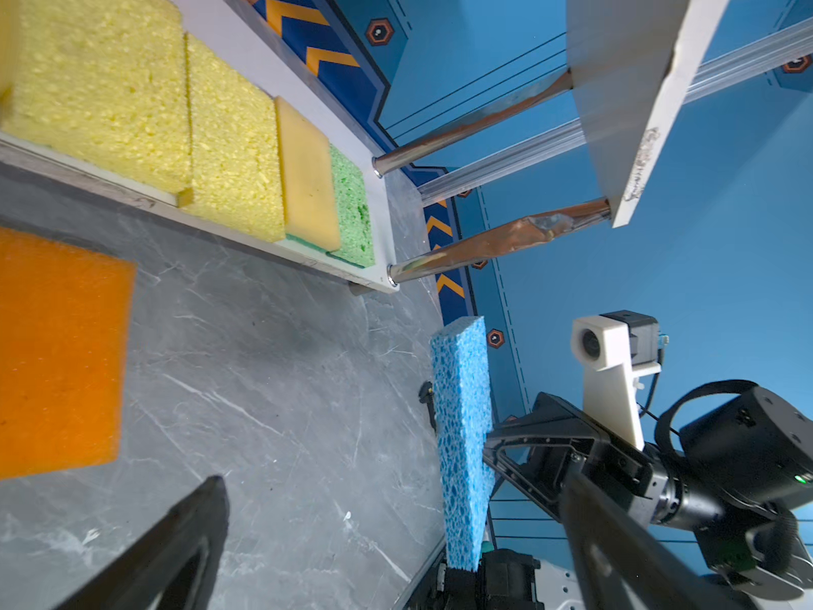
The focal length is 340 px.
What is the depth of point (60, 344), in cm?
18.4
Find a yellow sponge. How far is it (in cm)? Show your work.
Position in the image: (95, 100)
Opposite edges: (6, 96), (186, 96)
Size in pixels = 186 - 6 = 180 px
Physical size ≈ 8.8 cm
Distance = focal length · physical size / size in pixels = 340 · 8.8 / 180 = 16.6 cm
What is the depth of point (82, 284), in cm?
19.8
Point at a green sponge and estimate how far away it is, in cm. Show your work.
Position in the image: (356, 250)
Opposite edges: (352, 162), (352, 263)
Size in pixels = 263 - 162 = 101 px
Physical size ≈ 11.7 cm
Distance = focal length · physical size / size in pixels = 340 · 11.7 / 101 = 39.4 cm
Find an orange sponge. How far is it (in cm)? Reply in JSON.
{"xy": [24, 401], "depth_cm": 16.8}
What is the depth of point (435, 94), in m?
0.671
